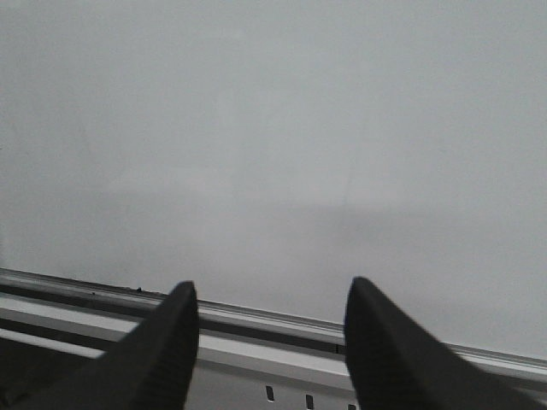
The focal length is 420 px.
### Would you say the pale glossy whiteboard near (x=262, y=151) is less than 23 cm from the gripper's fingertips? True or false?
True

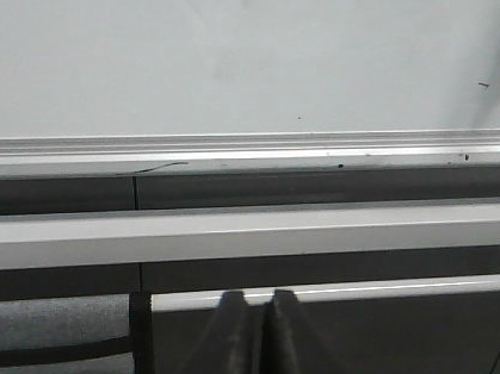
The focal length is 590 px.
### Would you say the pale glossy whiteboard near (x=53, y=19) is less than 8 cm from the gripper's fingertips? True or false?
False

